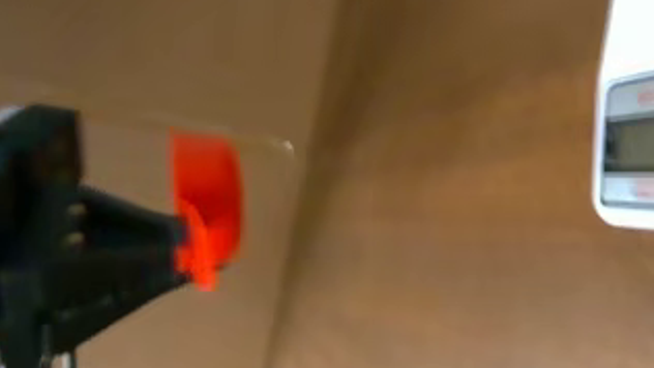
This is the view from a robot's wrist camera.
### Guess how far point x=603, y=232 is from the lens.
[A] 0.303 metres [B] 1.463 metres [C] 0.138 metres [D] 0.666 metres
[A] 0.303 metres

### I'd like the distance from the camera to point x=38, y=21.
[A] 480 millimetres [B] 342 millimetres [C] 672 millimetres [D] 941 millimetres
[D] 941 millimetres

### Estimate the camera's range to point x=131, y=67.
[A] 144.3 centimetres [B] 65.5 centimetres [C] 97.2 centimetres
[C] 97.2 centimetres

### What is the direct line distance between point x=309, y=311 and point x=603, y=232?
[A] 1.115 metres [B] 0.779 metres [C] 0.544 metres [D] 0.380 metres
[C] 0.544 metres

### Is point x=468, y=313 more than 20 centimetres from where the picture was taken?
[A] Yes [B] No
[A] Yes

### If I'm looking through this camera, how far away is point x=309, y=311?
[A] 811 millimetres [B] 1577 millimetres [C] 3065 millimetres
[A] 811 millimetres

